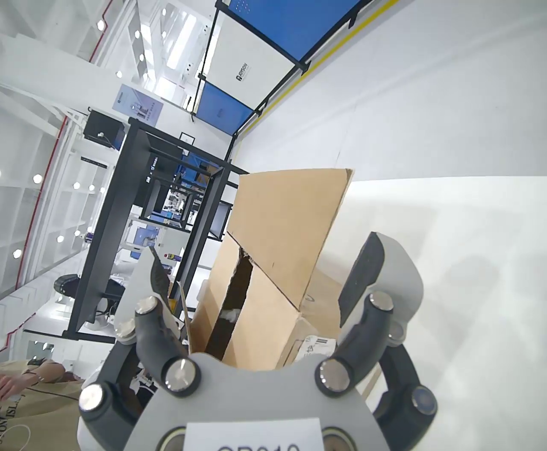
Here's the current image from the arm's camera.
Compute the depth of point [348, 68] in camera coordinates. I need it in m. 1.650 meters
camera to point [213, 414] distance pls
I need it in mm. 52 millimeters
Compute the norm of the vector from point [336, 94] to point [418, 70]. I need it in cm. 73.1 centimeters
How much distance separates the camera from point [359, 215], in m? 0.343 meters
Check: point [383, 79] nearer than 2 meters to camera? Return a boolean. True
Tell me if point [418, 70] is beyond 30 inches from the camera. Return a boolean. True
